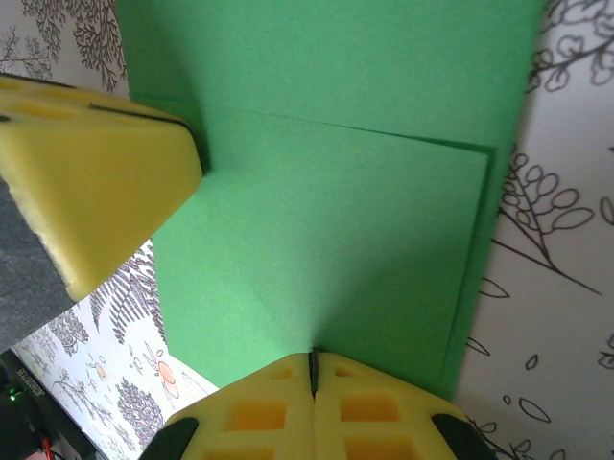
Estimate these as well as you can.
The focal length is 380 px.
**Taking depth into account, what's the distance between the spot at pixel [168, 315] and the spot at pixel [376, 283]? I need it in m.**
approx 0.089 m

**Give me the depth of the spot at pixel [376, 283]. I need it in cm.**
About 7.3 cm from the camera.

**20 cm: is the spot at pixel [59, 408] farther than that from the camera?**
Yes.

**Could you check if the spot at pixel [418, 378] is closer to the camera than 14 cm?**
Yes.

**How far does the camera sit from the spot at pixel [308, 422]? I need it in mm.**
Estimated at 62 mm.

